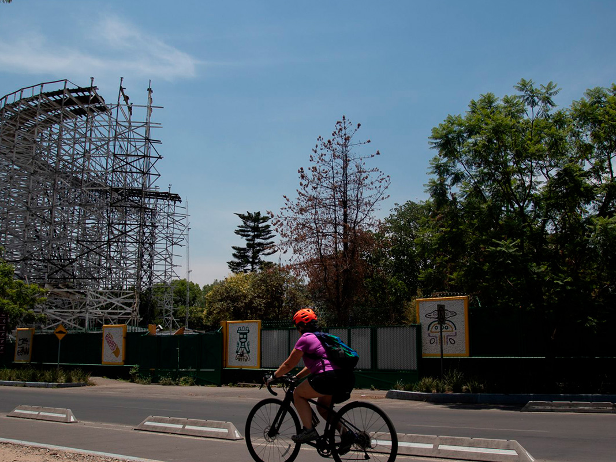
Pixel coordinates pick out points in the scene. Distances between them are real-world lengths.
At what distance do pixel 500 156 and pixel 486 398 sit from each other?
23.9 ft

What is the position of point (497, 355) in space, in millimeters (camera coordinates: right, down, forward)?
(5991, 3937, 19160)

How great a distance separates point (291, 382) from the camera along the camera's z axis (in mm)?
6339

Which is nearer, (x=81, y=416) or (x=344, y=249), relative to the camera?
(x=81, y=416)

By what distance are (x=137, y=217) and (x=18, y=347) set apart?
20.8 metres

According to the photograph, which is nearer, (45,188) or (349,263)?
(349,263)

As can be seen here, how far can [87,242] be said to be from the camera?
47.8 meters

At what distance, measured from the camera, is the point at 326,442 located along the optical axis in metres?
6.09

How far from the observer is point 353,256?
106 feet

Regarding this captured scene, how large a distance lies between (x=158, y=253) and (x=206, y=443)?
4582cm

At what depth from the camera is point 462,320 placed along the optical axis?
19.4 metres

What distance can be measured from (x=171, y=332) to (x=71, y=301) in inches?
417

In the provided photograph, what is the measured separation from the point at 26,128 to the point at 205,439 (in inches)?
1793

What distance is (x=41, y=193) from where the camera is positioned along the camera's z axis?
154 ft

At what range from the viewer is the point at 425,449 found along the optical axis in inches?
288

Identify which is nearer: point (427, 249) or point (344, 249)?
point (427, 249)

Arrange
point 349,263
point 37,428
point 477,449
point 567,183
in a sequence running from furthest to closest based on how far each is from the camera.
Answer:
point 349,263, point 567,183, point 37,428, point 477,449

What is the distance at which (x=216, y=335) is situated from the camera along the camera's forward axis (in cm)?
2505

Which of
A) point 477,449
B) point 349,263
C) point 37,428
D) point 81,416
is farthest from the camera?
point 349,263

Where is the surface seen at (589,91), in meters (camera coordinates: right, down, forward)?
(8.54, -4.23, 18.40)

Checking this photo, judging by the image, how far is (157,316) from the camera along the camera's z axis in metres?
66.4

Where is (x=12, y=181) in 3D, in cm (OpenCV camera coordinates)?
(-2263, -383, 4633)

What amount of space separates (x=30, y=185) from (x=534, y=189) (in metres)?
37.7
